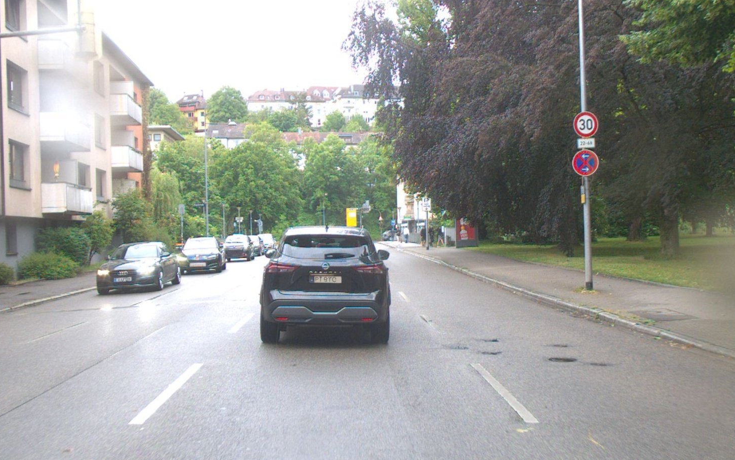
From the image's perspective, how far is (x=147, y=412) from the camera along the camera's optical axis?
698 cm

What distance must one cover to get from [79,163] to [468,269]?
19969mm

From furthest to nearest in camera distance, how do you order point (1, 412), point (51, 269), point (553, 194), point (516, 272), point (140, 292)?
point (553, 194) → point (51, 269) → point (516, 272) → point (140, 292) → point (1, 412)

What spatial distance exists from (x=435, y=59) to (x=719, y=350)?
3576 cm

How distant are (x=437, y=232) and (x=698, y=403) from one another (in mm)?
60219

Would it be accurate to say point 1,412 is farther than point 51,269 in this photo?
No

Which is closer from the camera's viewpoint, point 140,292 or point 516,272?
point 140,292

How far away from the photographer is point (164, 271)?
24971 mm

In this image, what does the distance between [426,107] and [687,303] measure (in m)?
32.3

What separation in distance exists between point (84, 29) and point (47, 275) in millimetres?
17370

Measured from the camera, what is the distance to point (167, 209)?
6766 centimetres

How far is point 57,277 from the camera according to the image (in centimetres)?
3127

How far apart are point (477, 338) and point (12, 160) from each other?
23.7 m

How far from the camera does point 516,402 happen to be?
748cm

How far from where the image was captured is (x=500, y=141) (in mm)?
32704

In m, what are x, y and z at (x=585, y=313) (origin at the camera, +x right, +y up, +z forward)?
(4.36, -1.58, 16.22)

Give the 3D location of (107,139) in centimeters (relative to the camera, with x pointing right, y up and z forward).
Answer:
(-1428, 474, 4450)

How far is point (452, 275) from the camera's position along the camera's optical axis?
29.8 meters

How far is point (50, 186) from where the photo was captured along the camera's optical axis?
108 feet

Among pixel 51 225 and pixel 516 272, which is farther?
pixel 51 225

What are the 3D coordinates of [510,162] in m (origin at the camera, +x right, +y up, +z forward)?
(6.86, 3.07, 38.82)

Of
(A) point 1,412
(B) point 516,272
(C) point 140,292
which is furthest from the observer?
(B) point 516,272

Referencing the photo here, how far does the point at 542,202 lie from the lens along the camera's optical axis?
34303mm
